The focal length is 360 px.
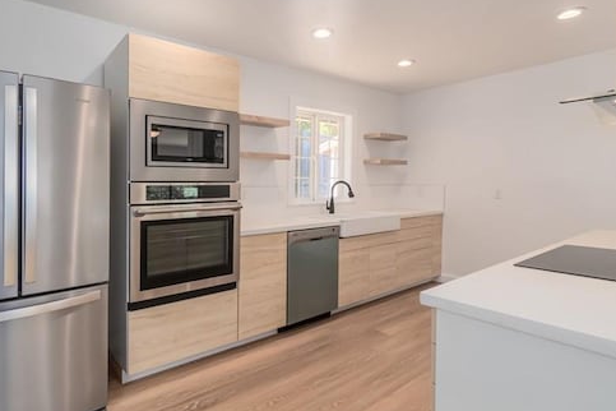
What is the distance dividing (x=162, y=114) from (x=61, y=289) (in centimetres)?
113

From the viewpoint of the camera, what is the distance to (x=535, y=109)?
3864mm

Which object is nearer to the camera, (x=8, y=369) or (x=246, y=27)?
(x=8, y=369)

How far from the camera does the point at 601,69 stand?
345 centimetres

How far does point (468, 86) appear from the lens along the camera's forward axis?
4.33 metres

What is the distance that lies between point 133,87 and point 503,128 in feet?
12.5

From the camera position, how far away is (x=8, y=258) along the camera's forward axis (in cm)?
154

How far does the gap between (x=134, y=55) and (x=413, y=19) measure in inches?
76.0

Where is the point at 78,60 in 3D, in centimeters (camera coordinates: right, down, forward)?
(-161, -101, 230)

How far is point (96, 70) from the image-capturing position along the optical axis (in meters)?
2.38

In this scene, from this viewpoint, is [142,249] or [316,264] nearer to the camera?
[142,249]

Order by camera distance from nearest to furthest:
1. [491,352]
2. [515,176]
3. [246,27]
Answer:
[491,352] → [246,27] → [515,176]

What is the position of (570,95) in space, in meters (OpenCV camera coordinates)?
(2.55, -1.09, 3.67)

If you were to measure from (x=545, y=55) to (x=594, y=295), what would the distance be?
3126mm

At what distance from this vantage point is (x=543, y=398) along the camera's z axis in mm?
991

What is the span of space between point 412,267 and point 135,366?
3.07 m

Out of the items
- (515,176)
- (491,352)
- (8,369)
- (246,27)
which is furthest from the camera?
(515,176)

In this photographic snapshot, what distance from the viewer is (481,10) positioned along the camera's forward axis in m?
2.45

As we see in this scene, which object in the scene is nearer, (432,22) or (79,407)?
(79,407)

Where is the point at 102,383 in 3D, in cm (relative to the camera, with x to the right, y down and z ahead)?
(-112, 96, 190)

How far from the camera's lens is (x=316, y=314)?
3255mm

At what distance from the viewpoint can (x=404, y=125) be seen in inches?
196

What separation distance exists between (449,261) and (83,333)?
4026mm
